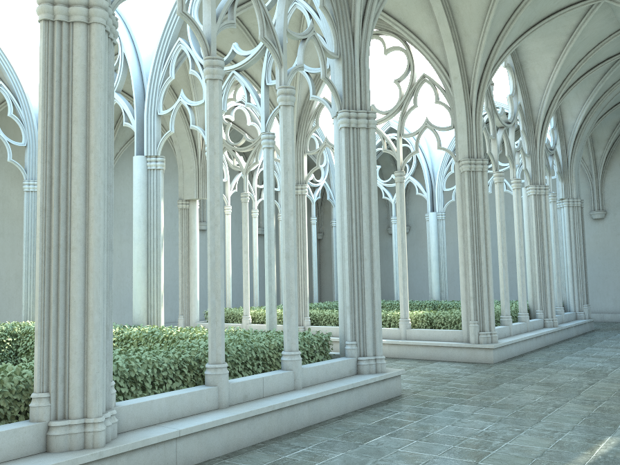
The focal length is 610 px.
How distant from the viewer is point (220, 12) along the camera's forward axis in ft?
22.4

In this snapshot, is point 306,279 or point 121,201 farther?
point 121,201

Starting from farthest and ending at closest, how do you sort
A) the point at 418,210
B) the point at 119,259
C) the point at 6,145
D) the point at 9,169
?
1. the point at 418,210
2. the point at 119,259
3. the point at 9,169
4. the point at 6,145

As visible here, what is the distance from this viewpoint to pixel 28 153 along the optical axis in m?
13.7

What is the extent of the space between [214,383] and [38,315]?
2063 millimetres

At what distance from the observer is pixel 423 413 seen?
7.54 m

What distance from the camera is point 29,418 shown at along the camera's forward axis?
502 centimetres

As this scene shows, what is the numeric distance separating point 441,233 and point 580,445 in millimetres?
16340

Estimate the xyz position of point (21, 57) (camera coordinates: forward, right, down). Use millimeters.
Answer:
(15117, -7193, -4350)

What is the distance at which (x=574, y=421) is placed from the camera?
7.01 m

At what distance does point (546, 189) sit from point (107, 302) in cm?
1377

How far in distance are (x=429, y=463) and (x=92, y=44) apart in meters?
4.63

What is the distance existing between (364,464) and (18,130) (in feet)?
53.4

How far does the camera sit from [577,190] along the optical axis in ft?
63.3

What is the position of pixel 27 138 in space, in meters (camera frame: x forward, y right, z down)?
(13.73, -6.39, -2.12)

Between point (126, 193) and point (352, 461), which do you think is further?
point (126, 193)

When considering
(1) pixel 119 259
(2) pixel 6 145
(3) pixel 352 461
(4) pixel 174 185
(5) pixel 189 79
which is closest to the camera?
(3) pixel 352 461

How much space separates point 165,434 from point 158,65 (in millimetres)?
8103

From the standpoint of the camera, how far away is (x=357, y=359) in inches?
333

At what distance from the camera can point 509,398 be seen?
8.37m

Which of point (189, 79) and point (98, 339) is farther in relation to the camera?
point (189, 79)

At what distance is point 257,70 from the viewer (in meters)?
15.1

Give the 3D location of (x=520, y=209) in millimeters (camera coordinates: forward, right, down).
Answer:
(15051, 5113, -565)
